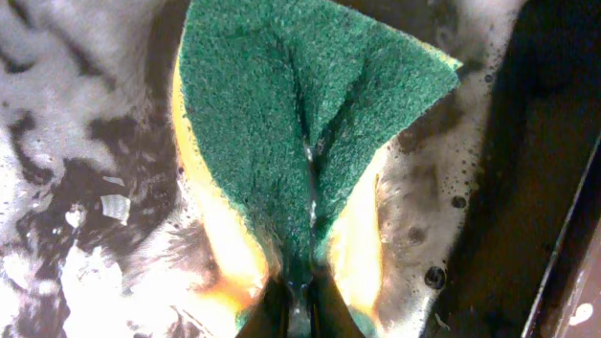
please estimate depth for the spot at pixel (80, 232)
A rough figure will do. 98 millimeters.
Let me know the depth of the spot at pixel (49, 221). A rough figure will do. 96 millimeters.
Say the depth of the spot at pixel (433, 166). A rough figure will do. 109 millimeters.
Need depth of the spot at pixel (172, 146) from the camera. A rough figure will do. 97 millimeters.
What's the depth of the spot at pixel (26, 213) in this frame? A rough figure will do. 95 millimeters.
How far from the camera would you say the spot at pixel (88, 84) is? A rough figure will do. 91 millimeters.
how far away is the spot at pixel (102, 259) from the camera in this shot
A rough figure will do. 100 millimeters.
